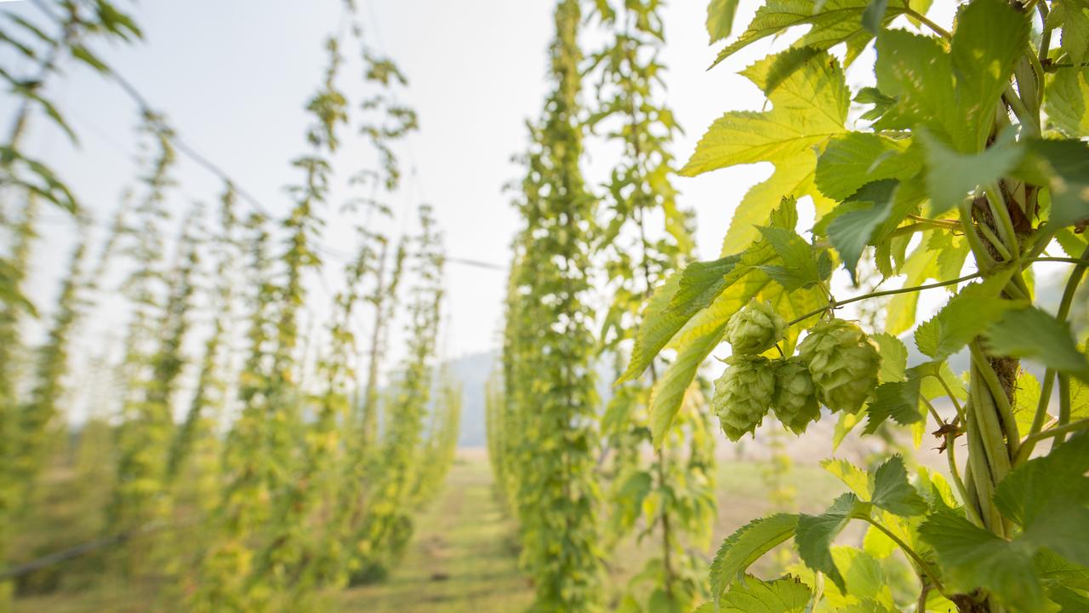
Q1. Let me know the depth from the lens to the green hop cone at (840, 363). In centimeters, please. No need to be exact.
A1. 25 cm

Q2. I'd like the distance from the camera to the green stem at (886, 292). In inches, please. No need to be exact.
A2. 10 in

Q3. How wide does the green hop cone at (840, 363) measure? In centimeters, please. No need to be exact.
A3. 3 cm

